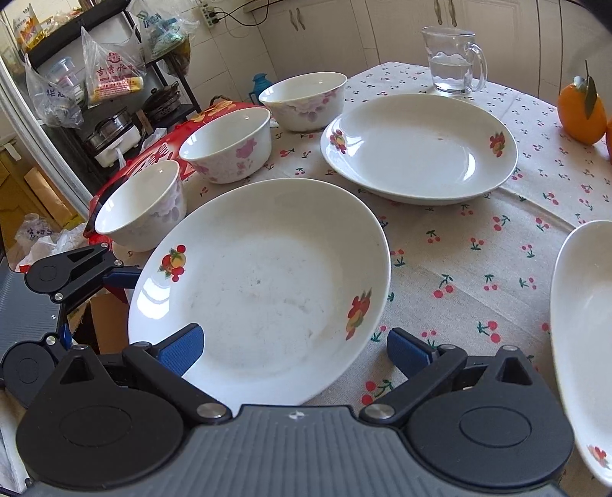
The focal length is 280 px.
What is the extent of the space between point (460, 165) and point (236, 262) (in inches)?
8.57

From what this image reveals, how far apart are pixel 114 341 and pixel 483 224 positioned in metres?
0.641

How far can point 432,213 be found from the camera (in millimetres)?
201

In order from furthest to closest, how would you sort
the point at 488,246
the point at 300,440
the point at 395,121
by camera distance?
the point at 395,121 > the point at 488,246 > the point at 300,440

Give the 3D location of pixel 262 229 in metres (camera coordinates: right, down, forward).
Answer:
(-0.027, -0.026, 0.226)

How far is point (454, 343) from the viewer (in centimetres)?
14.1

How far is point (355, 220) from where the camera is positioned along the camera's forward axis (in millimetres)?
178

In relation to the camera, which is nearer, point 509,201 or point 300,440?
point 300,440

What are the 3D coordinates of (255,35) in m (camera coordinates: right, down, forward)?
(-0.260, -1.445, 1.385)

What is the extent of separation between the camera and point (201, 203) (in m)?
0.298

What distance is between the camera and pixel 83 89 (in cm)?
85.1

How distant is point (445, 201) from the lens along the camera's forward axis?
170mm

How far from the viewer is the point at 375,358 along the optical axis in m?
0.151

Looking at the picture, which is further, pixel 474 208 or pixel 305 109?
pixel 305 109

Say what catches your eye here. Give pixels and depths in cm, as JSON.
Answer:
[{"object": "cluttered rack", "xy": [107, 96], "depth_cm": 82.9}, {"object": "red package", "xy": [168, 153], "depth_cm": 51.9}]

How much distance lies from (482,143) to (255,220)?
229mm

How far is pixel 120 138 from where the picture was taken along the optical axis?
3.190 feet

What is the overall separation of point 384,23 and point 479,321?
4.328ft
